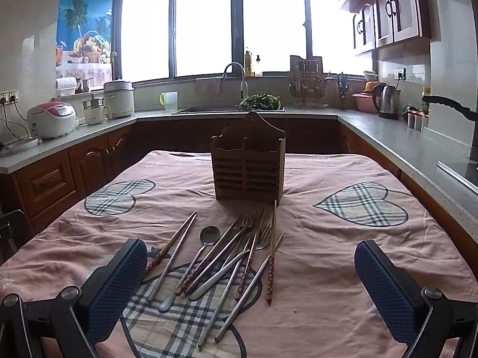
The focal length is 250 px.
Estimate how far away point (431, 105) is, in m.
0.861
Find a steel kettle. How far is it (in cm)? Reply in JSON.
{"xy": [384, 94], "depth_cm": 142.9}
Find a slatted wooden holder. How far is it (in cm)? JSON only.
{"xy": [247, 154], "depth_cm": 49.2}
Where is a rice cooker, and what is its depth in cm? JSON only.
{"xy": [50, 119], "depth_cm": 104.8}
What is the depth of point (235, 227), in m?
0.435
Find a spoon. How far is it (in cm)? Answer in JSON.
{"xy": [209, 234], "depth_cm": 39.7}
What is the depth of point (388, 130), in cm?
103.0
